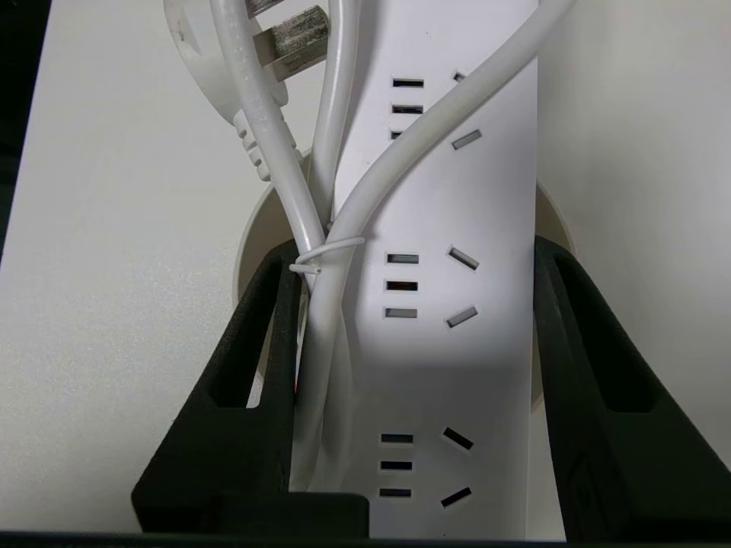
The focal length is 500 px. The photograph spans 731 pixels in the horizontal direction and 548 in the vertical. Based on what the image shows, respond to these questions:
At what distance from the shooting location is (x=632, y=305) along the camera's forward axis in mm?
232

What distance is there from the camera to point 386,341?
0.12m

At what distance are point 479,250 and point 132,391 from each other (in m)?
0.16

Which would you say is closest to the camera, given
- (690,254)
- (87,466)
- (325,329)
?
(325,329)

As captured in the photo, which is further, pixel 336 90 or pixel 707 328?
pixel 707 328

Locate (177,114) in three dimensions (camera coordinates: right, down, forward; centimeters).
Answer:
(-8.4, -7.1, 22.3)

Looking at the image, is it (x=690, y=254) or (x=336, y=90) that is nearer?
(x=336, y=90)

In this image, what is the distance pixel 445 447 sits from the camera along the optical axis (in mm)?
122

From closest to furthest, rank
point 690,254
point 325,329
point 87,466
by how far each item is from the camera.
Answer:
1. point 325,329
2. point 87,466
3. point 690,254

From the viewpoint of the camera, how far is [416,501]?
121mm

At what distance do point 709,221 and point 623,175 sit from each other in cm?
4.9

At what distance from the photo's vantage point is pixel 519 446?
122mm

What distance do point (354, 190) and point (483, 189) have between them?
34 mm

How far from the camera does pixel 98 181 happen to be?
21.7 centimetres

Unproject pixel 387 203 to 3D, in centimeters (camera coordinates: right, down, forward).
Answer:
(0.6, -1.8, 12.5)

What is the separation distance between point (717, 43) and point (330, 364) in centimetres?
27.4

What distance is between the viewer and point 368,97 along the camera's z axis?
0.413 feet

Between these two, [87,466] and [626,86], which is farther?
[626,86]

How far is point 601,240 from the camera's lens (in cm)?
23.5

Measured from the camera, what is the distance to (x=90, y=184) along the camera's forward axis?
21.6cm

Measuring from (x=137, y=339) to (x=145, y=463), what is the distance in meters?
0.05

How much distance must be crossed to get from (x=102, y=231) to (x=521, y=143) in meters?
0.18

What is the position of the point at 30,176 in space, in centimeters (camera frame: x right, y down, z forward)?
(-14.5, -4.2, 21.4)
